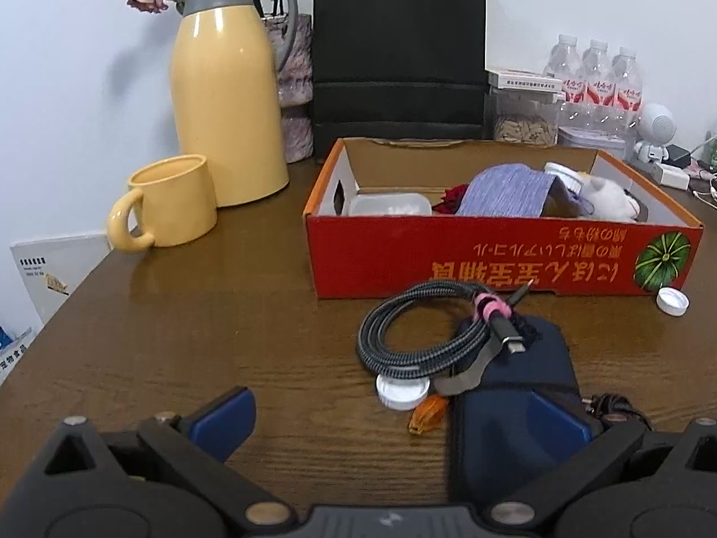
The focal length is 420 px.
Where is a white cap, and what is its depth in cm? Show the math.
Location: (403, 391)
Opposite edges: (377, 392), (426, 395)
Size in pixels = √((426 - 377)² + (395 - 392)²) = 49 px
True size ≈ 2.8 cm
Distance from the camera = focal length × true size / size in pixels = 420 × 2.8 / 49 = 24.0 cm
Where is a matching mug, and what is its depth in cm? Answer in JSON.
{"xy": [166, 202], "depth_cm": 37.4}
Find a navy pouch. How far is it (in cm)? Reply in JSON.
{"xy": [513, 426], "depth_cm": 18.5}
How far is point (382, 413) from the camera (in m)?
0.23
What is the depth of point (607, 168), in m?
0.44
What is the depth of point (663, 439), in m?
0.08
